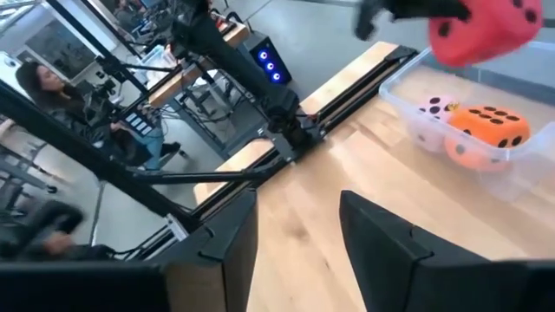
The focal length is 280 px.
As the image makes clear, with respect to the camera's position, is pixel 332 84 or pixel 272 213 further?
pixel 332 84

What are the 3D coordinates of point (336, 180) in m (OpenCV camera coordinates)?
(0.131, 0.058, 0.614)

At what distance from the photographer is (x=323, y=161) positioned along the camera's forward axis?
67.1 cm

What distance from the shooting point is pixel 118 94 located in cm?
187.8

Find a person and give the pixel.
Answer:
[52,87]

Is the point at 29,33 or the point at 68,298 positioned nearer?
the point at 68,298

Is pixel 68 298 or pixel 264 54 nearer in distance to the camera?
pixel 68 298

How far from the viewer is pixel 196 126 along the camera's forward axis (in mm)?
1961

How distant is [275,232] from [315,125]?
0.282 meters

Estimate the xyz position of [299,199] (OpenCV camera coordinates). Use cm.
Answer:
(5.2, 10.3, 63.5)

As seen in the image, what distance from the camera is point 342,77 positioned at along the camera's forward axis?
83.6 centimetres

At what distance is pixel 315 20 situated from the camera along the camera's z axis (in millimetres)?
3317

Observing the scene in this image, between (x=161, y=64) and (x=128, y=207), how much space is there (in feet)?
5.122

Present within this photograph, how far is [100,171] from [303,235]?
428 millimetres

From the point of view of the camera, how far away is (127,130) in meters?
1.882

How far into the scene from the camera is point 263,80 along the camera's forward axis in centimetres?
61.5

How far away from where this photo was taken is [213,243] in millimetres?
65

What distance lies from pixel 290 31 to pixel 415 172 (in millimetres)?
3316
